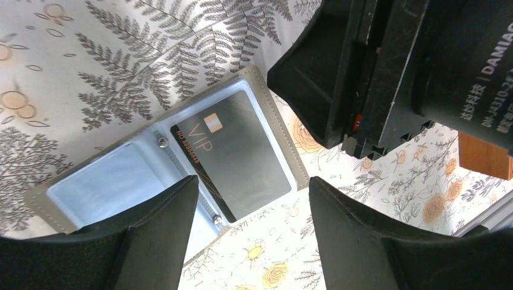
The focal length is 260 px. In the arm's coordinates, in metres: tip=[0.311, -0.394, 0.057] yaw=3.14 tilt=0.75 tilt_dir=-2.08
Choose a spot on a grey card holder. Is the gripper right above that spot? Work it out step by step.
Grey card holder: at (218, 139)
Where the gripper would land: (231, 162)
Error right in the picture ≈ -0.009 m
Error up in the picture ≈ 0.018 m
Picture right, in the arm's axes = (cos(yaw), sin(yaw)) = (cos(3.14), sin(3.14)) = (-1.000, 0.002)
Picture up, in the arm's axes = (-sin(yaw), cos(yaw)) = (-0.002, -1.000)
Move = error right × picture right + error up × picture up = -0.009 × (-1.000, 0.002) + 0.018 × (-0.002, -1.000) = (0.009, -0.018) m
Goal = tip + move = (0.311, -0.394) + (0.009, -0.018) = (0.320, -0.412) m
Length of the move = √(0.009² + (-0.018)²) = 0.02012 m
Lined up (within 0.02 m)? 0.02012 ≥ 0.02, so no
